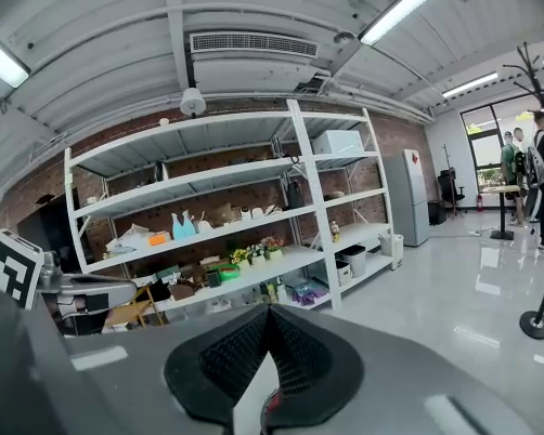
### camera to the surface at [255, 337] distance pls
3.5 in or so.

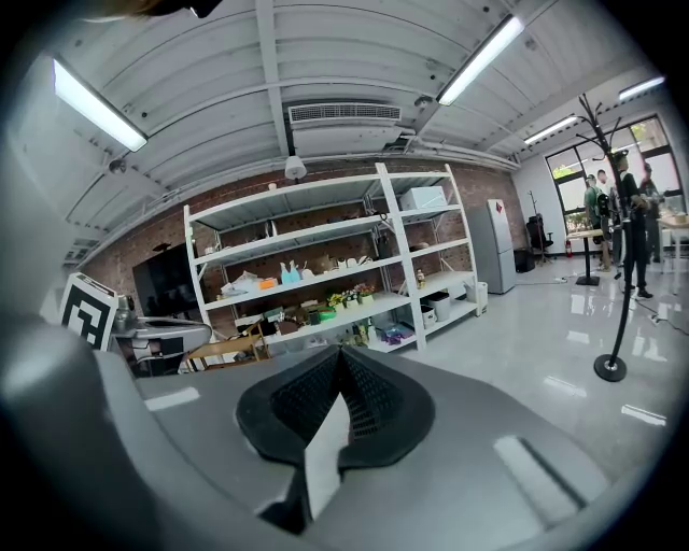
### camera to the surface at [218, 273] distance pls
69.1 in or so.

